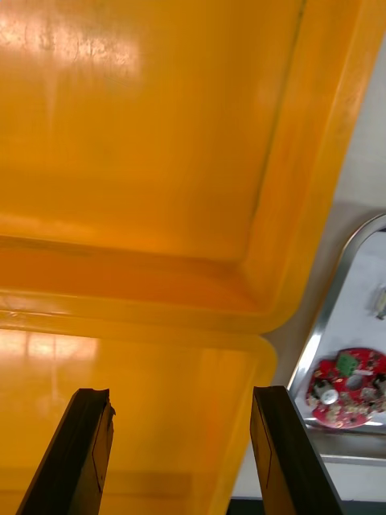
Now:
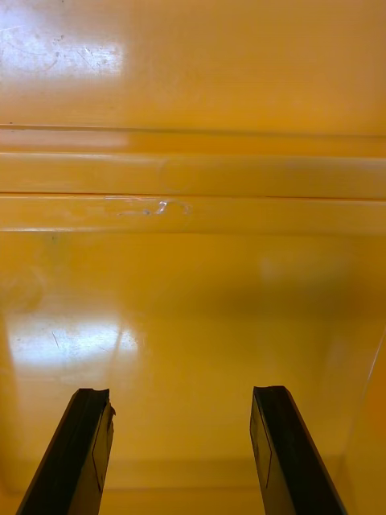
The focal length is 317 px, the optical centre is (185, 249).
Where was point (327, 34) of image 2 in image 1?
[153, 195]
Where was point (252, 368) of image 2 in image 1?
[113, 403]
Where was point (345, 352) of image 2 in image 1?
[184, 397]
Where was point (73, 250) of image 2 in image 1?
out of view
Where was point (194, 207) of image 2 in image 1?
[27, 319]
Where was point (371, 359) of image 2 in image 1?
[204, 403]
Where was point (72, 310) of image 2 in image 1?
out of view
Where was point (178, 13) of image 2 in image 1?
[52, 174]
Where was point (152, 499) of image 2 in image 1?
hidden
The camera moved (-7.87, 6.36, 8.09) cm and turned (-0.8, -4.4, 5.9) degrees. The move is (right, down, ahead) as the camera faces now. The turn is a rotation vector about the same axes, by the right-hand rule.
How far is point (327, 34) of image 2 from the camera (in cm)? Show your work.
Same point in image 1: (153, 195)
Lens distortion: too large to triangulate
Estimated depth ≈ 15.1 cm
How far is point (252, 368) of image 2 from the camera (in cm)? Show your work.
Same point in image 1: (113, 403)
Lens distortion: small
Corrected for the turn = (113, 403) rotated by (0.8, 4.4, -5.9) degrees = (154, 401)
Parallax in x = 154 - 252 = -98 px
Pixels from centre = 154 - 185 = -31 px
Depth = (focal length · move right - pixels from centre · move ahead) / parallax = (317 · (-7.87) - (-31) · 8.09) / (-98) = (-2494.79 - (-250.79)) / (-98) = -2244 / (-98) = 22.9 cm
